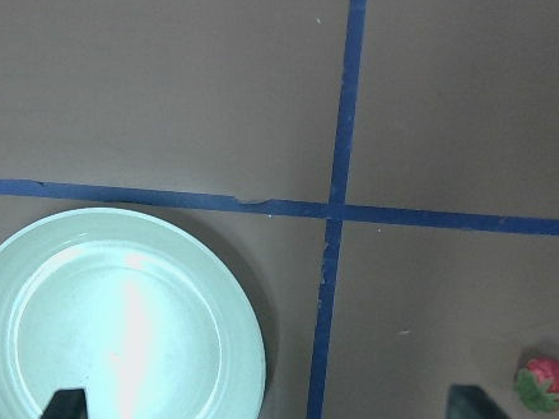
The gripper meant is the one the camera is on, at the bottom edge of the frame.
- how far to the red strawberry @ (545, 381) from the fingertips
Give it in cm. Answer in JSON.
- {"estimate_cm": 26.3}
